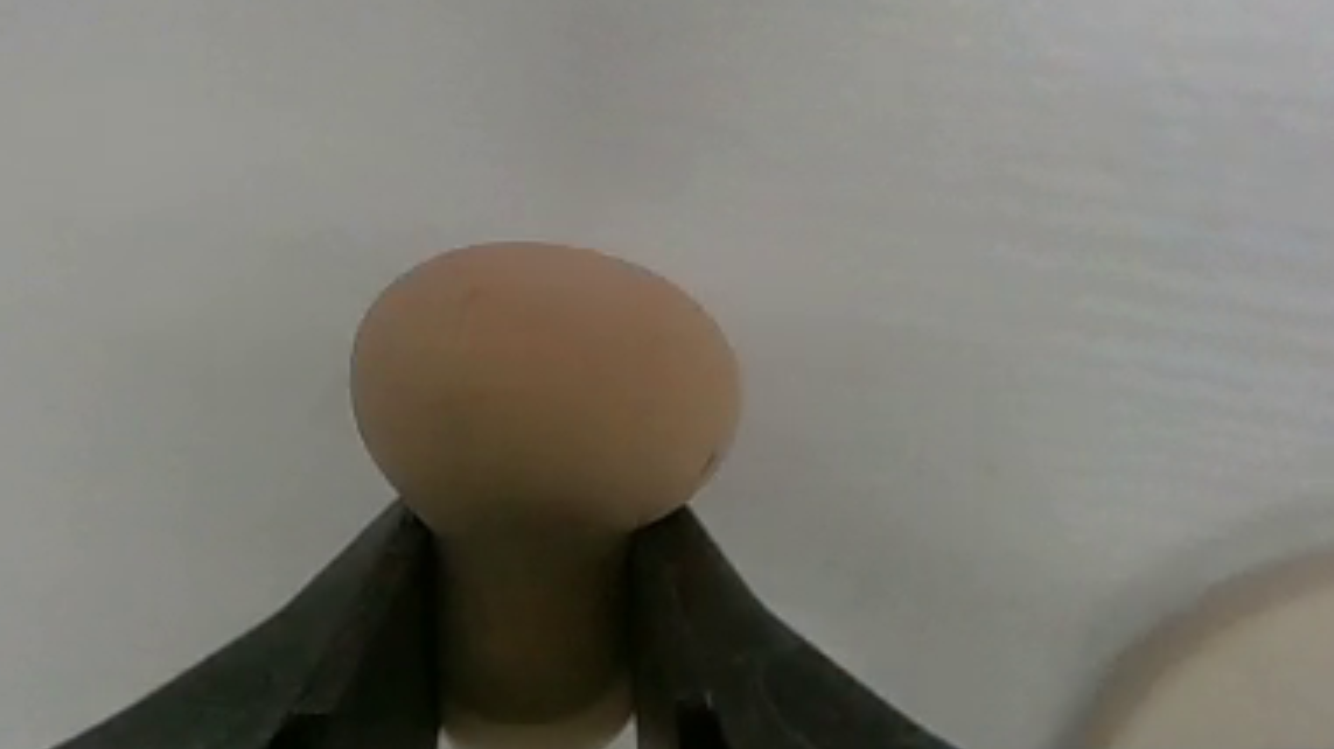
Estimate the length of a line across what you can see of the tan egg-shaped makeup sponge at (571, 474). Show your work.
True size ≈ 4.7 cm
Endpoints: (504, 243), (630, 676)
Apparent size = √((630 - 504)² + (676 - 243)²) = 451 px
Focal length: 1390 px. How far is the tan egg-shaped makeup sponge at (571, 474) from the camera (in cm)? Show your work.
Depth = focal length · true size / apparent size = 1390 · 4.7 / 451 = 14.5 cm
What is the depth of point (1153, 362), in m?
0.192
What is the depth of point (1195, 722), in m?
0.195
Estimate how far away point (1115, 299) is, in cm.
19.2
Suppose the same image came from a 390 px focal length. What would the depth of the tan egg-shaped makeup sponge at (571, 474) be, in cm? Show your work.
Depth = focal length · true size / apparent size = 390 · 4.7 / 451 = 4.1 cm
